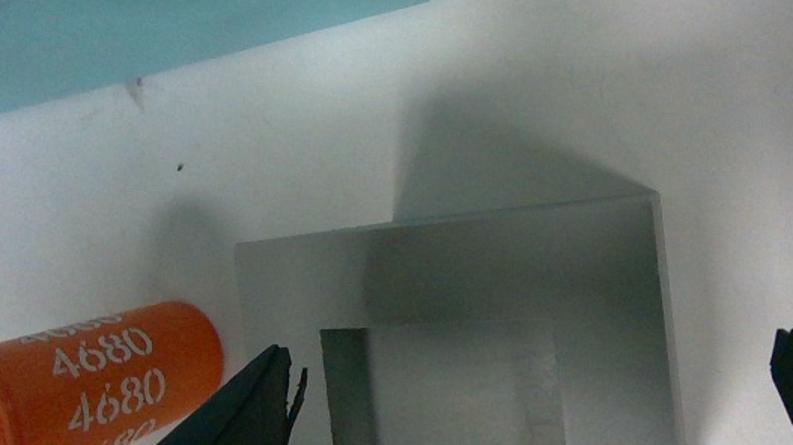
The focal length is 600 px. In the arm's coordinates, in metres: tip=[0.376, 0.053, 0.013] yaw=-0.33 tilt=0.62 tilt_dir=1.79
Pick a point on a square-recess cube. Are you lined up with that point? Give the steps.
Square-recess cube: pixel (595, 298)
Where the gripper would land, going straight down: (527, 335)
Gap right in the picture ≈ 0.012 m
Gap up in the picture ≈ 0.007 m
Picture right, in the arm's axes = (cos(yaw), sin(yaw)) = (cos(-0.33), sin(-0.33)) = (0.946, -0.324)
Picture up, in the arm's axes = (-sin(yaw), cos(yaw)) = (0.324, 0.946)
Move = gap right × picture right + gap up × picture up = 0.012 × (0.946, -0.324) + 0.007 × (0.324, 0.946) = (0.014, 0.003) m
Goal = tip + move = (0.376, 0.053) + (0.014, 0.003) = (0.390, 0.056) m
Distance to move = √(0.014² + 0.003²) = 0.014 m
Lined up (within 0.02 m)? 0.014 < 0.02, so yes
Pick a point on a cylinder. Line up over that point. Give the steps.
Cylinder: pixel (91, 397)
Where the gripper would land, going straight down: (527, 335)
Gap right in the picture ≈ -0.141 m
Gap up in the picture ≈ -0.037 m
Picture right, in the arm's axes = (cos(yaw), sin(yaw)) = (cos(-0.33), sin(-0.33)) = (0.946, -0.324)
Picture up, in the arm's axes = (-sin(yaw), cos(yaw)) = (0.324, 0.946)
Move = gap right × picture right + gap up × picture up = -0.141 × (0.946, -0.324) + (-0.037) × (0.324, 0.946) = (-0.145, 0.011) m
Goal = tip + move = (0.376, 0.053) + (-0.145, 0.011) = (0.231, 0.064) m
Distance to move = √((-0.145)² + 0.011²) = 0.145 m
Already lined up (within 0.02 m)? 0.145 ≥ 0.02, so no
